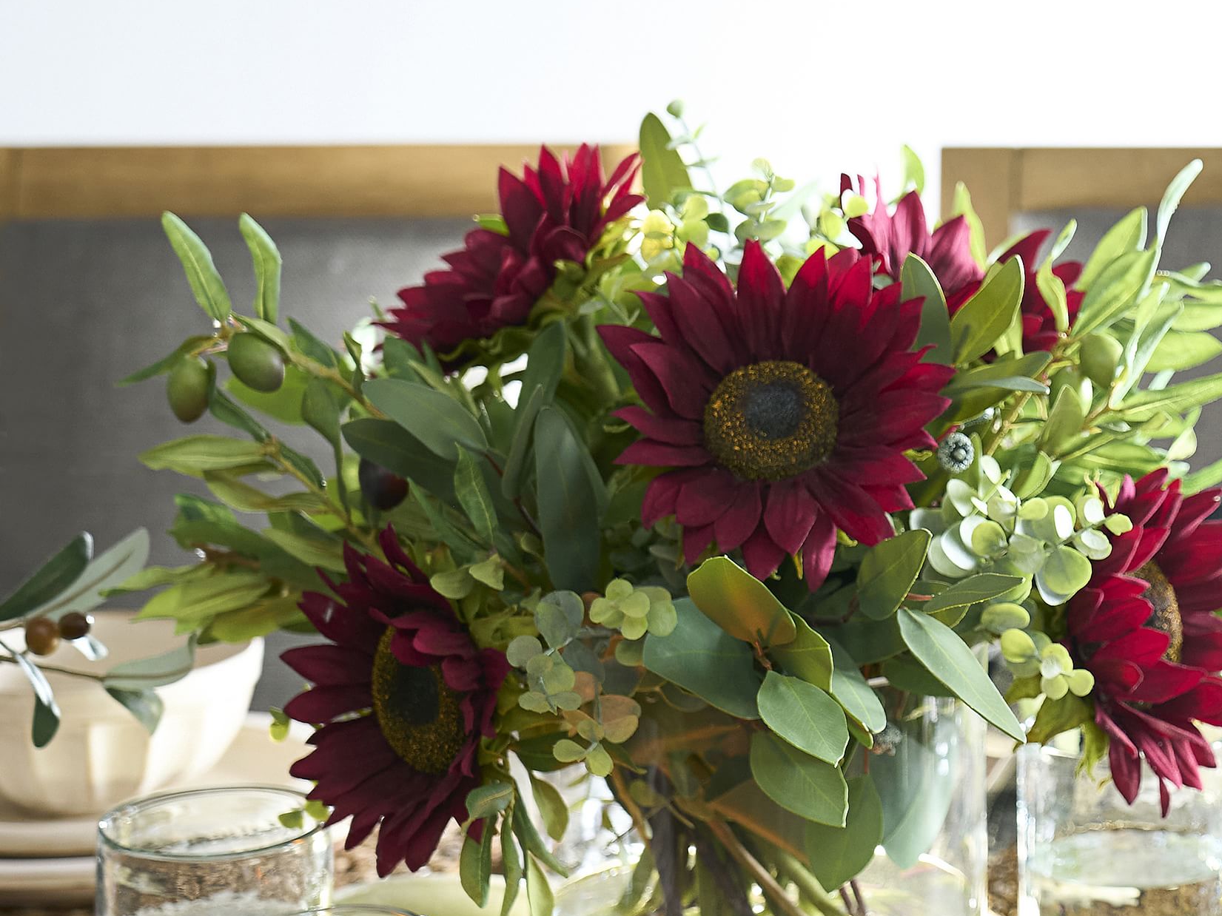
**Would you mind estimating how wide the green leaf at (565,501) is? (Unit: inches)**
0.8 inches.

**What is the real-world size of the dark red sunflower at (392,705) at its longest?
A. 4.2 inches B. 3.0 inches**
A.

